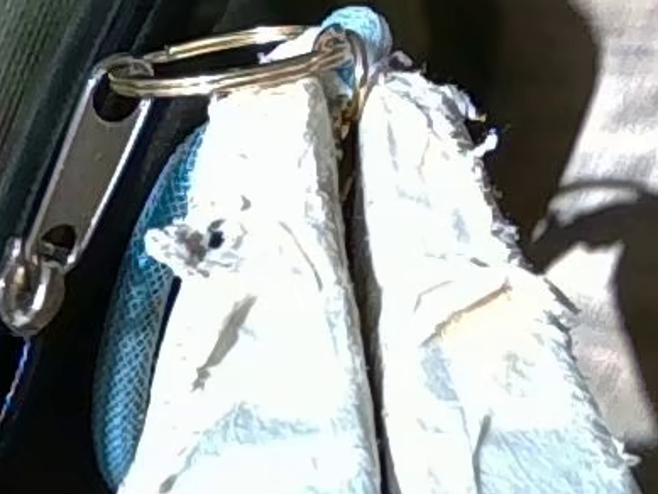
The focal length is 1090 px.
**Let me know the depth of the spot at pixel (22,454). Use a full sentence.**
Measured from the camera, the spot at pixel (22,454) is 14.7 centimetres away.

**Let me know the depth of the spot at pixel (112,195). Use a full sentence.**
Measured from the camera, the spot at pixel (112,195) is 13.4 centimetres away.

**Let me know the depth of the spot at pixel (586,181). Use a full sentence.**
Measured from the camera, the spot at pixel (586,181) is 28.7 centimetres away.

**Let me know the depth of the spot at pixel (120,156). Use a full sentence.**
Measured from the camera, the spot at pixel (120,156) is 13.2 centimetres away.

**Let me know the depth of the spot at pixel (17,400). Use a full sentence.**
Measured from the camera, the spot at pixel (17,400) is 14.1 centimetres away.

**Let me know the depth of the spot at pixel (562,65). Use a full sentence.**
Measured from the camera, the spot at pixel (562,65) is 28.9 centimetres away.

